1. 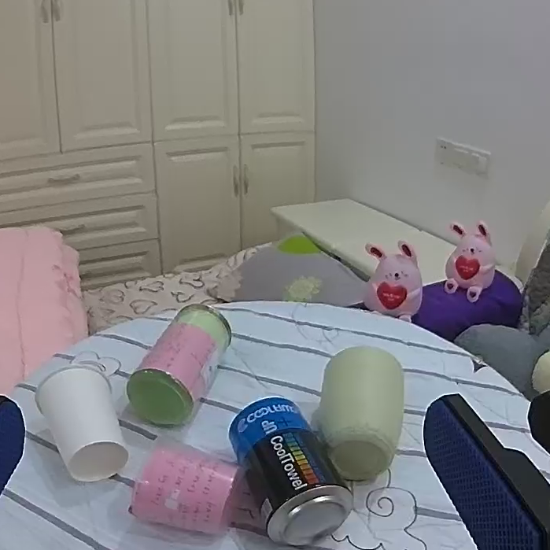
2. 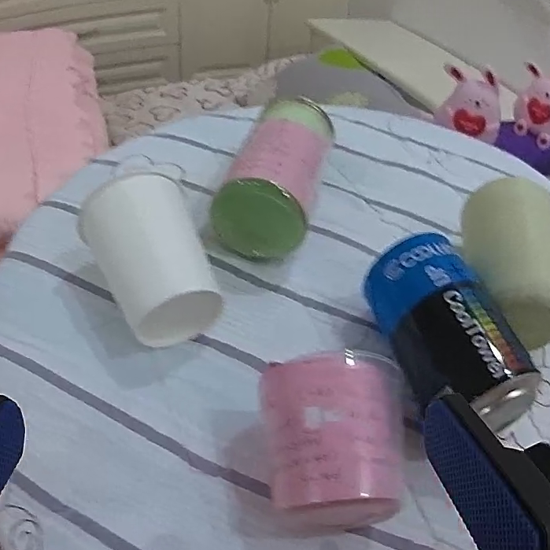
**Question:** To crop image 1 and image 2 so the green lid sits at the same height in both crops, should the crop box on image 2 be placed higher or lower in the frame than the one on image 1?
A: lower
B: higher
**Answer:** B: higher

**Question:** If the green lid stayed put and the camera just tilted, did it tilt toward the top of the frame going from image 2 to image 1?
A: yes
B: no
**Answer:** A: yes

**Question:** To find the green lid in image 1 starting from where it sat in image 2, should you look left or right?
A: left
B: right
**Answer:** A: left

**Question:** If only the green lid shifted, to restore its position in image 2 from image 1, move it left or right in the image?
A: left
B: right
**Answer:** B: right

